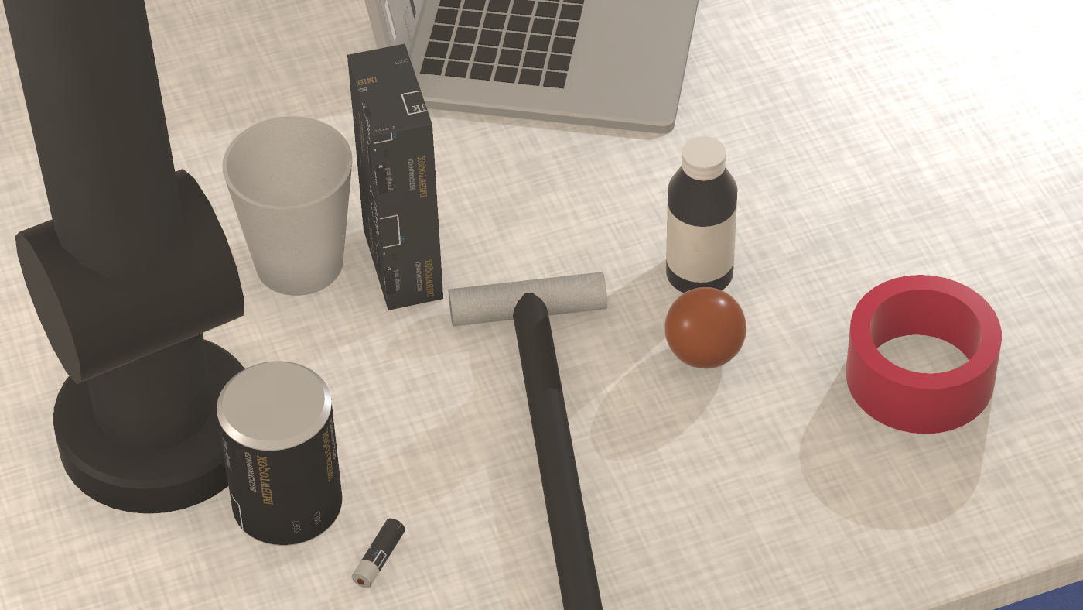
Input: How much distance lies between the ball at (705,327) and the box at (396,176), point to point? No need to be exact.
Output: ~0.2 metres
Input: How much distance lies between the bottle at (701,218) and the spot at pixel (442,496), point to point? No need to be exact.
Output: ~0.3 metres
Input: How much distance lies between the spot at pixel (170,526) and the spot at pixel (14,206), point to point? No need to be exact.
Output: ~0.3 metres
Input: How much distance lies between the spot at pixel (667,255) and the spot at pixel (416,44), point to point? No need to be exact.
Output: ~0.3 metres
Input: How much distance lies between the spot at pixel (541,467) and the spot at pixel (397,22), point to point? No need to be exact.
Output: ~0.4 metres
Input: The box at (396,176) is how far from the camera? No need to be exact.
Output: ~1.9 metres
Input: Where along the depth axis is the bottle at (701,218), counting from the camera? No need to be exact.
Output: ~2.0 metres
